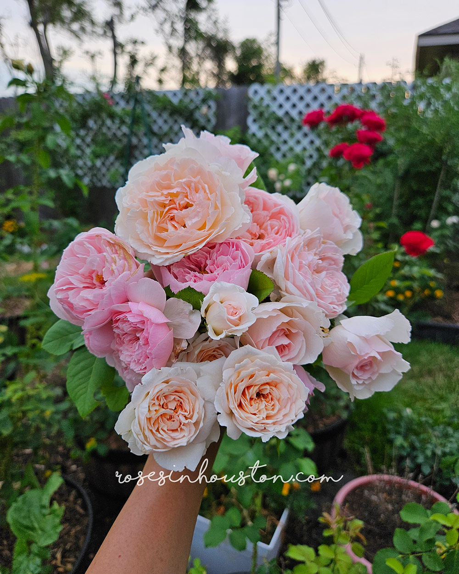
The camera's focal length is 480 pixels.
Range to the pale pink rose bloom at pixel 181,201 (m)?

0.398

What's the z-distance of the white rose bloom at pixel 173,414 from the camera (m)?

0.367

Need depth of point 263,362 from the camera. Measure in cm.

36.7

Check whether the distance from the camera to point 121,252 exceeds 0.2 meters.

Yes.

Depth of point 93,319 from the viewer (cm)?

37.3

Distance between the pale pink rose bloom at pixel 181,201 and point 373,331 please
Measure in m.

0.191

